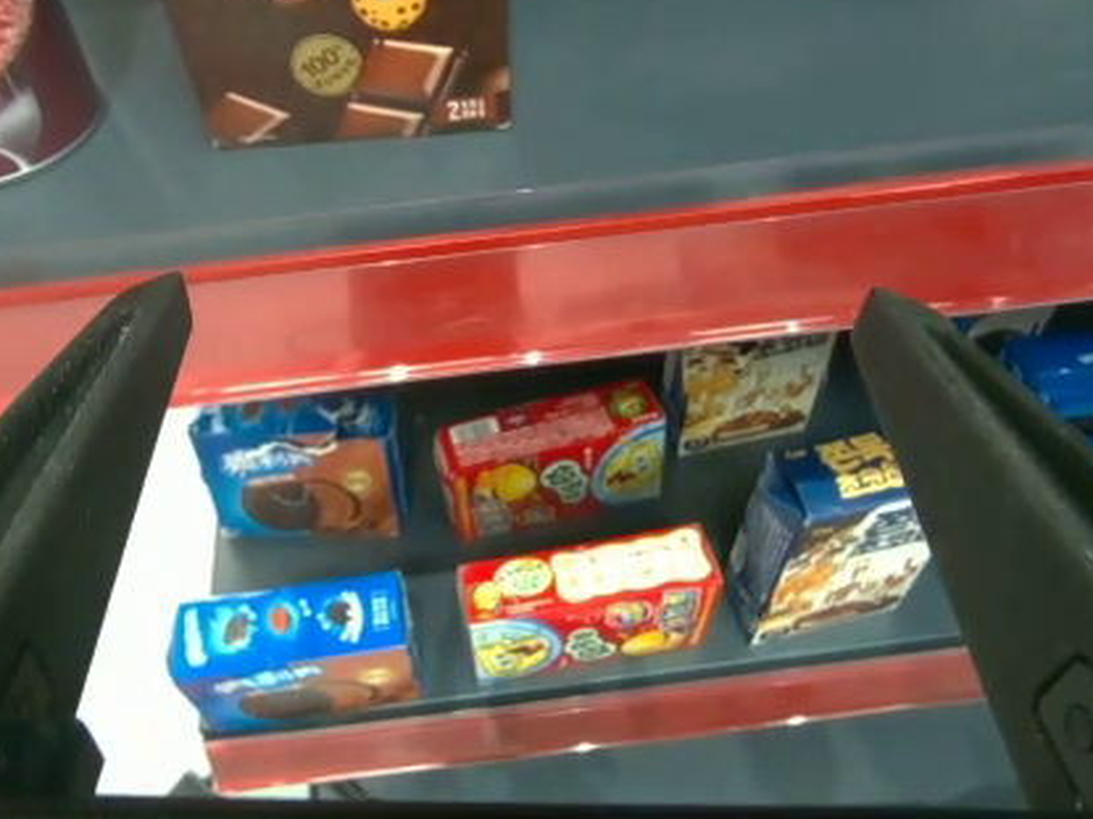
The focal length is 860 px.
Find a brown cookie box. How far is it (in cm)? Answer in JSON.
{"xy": [327, 61], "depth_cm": 23.0}
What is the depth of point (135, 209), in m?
0.238
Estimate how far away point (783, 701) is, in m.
0.552
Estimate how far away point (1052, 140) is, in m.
0.245
